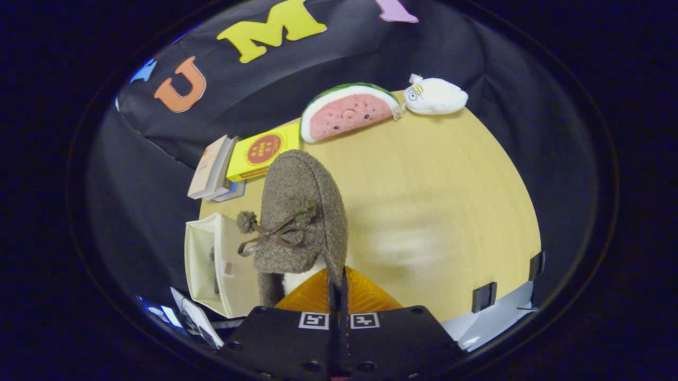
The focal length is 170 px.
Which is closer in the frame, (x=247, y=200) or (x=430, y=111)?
(x=430, y=111)

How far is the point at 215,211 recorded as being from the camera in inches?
20.03

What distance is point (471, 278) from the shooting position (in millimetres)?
225

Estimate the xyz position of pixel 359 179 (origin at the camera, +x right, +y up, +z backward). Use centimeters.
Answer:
(3.7, 3.7, -40.5)

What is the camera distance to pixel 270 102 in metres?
0.58

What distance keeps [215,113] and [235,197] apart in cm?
50.9

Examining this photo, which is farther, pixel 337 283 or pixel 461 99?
pixel 461 99

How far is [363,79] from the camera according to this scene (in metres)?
0.54

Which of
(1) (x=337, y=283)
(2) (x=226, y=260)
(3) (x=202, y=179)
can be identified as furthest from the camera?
(3) (x=202, y=179)

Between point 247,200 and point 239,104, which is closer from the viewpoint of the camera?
point 247,200

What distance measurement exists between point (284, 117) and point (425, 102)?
59.1 cm

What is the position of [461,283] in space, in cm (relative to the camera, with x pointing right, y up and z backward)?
(23.5, -20.6, -22.9)

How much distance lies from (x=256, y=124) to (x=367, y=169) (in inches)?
24.27

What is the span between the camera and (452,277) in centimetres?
24.4

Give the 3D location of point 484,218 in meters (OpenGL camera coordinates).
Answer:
(0.298, -0.062, -0.265)

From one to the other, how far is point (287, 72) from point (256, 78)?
0.13 metres

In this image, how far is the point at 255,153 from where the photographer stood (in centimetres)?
48.1

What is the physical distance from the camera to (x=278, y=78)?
0.48 metres

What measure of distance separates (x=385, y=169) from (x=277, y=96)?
57.4cm

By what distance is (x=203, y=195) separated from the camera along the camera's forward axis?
458 millimetres

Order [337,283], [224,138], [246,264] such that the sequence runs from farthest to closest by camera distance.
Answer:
[224,138], [246,264], [337,283]

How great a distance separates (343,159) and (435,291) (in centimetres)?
42.1

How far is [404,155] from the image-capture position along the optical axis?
1.292 feet
